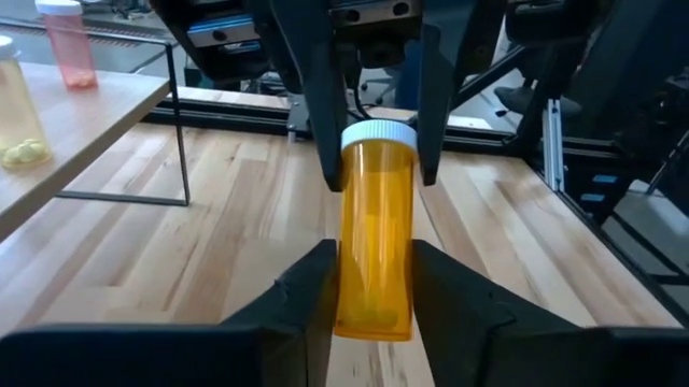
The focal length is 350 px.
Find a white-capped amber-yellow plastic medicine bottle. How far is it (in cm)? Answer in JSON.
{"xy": [379, 140], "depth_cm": 10.5}
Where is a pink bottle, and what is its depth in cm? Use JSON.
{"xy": [75, 80], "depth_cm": 27.8}
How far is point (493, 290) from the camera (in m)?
0.073
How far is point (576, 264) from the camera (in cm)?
40.4
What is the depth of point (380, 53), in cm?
16.8
